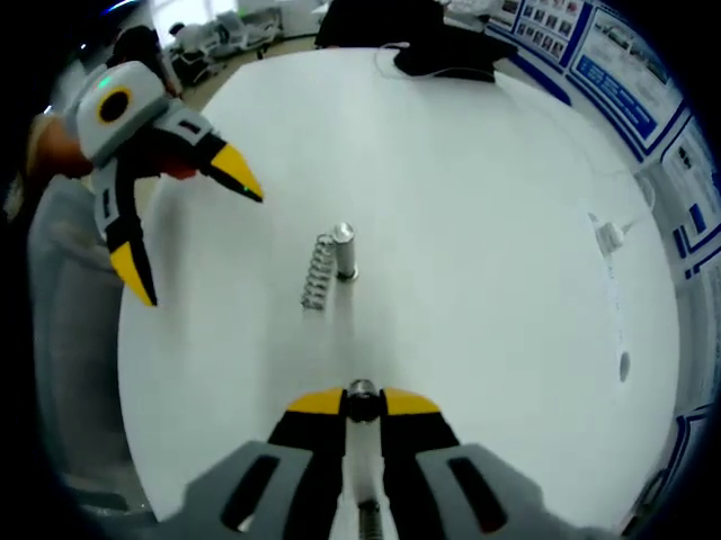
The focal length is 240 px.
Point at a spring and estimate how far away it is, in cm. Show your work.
Pixel: (319, 276)
Opposite edges: (310, 308), (329, 236)
Apparent size = √((329 − 310)² + (308 − 236)²) = 74 px
True size ≈ 5.4 cm
Depth = focal length × true size / apparent size = 240 × 5.4 / 74 = 17.5 cm
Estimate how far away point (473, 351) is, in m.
0.154
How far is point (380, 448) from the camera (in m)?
0.130
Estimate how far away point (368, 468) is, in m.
0.125
